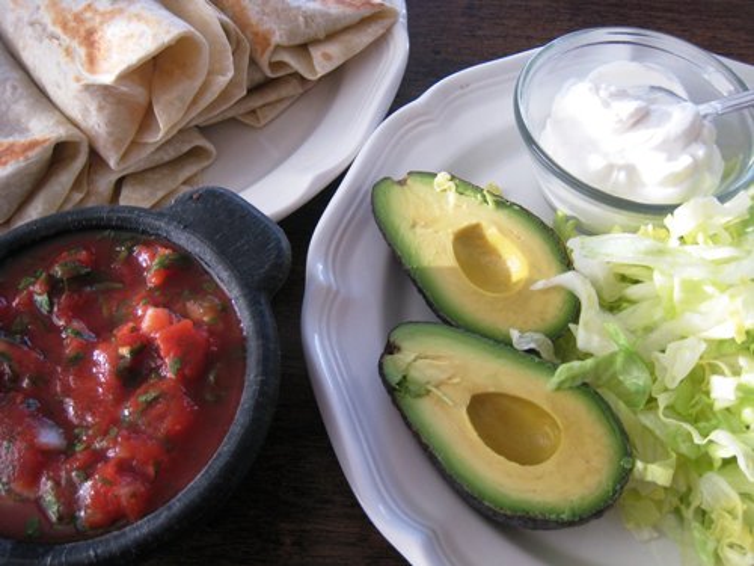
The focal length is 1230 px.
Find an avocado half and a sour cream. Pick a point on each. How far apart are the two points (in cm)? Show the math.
Avocado half: pixel (507, 426), depth ~ 45.8 cm
Sour cream: pixel (632, 136), depth ~ 51.0 cm
Difference in the image plane ~ 12.8 cm
Depth difference = 51.0 - 45.8 = 5.2 cm
Distance = sqrt(difference in the image plane**2 + depth difference**2) = sqrt(12.8**2 + 5.2**2) = 13.8 cm
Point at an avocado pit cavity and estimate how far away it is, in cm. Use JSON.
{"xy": [514, 427], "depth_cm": 45.8}
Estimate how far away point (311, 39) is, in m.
0.57
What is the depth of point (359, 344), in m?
0.48
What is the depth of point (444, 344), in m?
0.45
